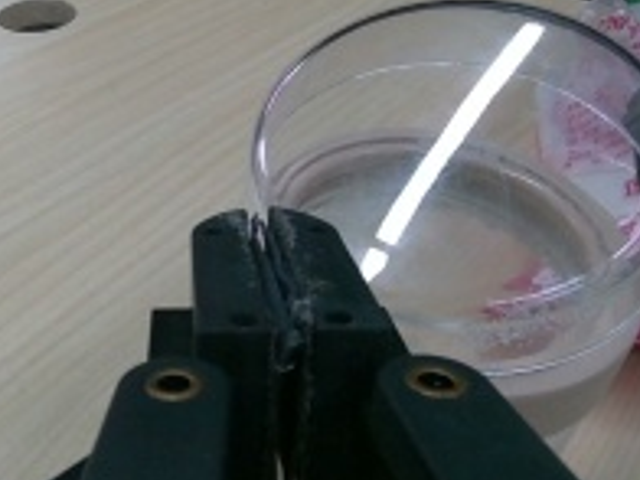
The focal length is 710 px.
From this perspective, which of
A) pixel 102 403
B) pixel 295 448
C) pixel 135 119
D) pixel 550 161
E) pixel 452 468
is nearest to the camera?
pixel 452 468

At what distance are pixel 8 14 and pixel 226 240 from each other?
0.380m

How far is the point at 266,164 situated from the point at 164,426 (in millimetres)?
96

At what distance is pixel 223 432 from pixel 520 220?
103 millimetres

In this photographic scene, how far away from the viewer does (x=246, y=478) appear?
8.2cm

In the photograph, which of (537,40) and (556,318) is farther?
(537,40)

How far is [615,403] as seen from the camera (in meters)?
0.247

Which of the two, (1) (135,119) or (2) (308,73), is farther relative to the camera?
(1) (135,119)

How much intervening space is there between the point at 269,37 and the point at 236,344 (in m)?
0.366

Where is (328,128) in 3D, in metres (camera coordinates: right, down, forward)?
(0.001, -0.026, 0.165)

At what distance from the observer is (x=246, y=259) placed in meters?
0.098

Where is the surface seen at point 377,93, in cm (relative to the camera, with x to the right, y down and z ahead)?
(1.2, -3.4, 16.7)

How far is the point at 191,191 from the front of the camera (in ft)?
0.991

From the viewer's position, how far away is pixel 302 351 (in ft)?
0.274

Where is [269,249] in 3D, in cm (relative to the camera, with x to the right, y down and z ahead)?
(-0.8, 0.2, 11.2)

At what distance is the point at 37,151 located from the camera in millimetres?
311

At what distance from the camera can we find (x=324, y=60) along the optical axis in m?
0.163

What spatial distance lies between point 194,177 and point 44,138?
0.078 metres

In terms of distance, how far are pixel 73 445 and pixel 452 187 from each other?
0.435ft

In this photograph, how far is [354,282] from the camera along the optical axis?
92mm

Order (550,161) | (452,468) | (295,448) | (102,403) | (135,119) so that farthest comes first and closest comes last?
(135,119) > (102,403) > (550,161) > (295,448) > (452,468)

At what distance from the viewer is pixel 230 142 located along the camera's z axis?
13.14 inches

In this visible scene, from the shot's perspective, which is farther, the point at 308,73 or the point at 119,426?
the point at 308,73
